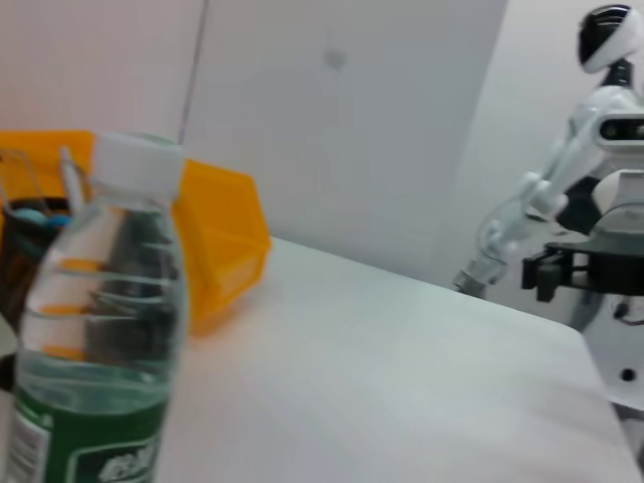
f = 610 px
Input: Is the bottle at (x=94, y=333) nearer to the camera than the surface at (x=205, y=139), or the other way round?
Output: bottle at (x=94, y=333)
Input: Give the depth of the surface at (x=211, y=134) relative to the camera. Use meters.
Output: 0.887
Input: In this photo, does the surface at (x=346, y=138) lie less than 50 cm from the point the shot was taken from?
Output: No.
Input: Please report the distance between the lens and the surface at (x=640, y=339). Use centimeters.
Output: 191.2
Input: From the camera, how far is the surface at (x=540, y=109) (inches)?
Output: 91.3
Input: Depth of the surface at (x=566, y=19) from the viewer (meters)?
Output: 2.230
